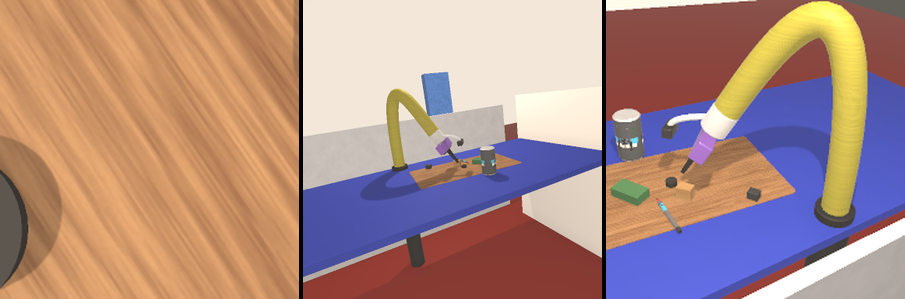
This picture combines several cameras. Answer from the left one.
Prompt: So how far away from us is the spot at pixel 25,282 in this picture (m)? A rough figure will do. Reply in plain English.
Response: It's about 0.12 metres away.

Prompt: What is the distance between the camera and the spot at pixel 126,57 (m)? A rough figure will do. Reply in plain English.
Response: It's roughly 0.13 metres from the lens.

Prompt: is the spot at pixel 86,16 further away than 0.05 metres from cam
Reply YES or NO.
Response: YES

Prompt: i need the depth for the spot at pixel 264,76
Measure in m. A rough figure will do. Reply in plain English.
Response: Around 0.13 metres.

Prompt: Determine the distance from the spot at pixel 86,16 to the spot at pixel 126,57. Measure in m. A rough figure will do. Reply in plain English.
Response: ~0.01 metres

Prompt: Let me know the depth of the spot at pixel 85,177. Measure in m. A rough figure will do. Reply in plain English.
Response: Somewhere near 0.12 metres.

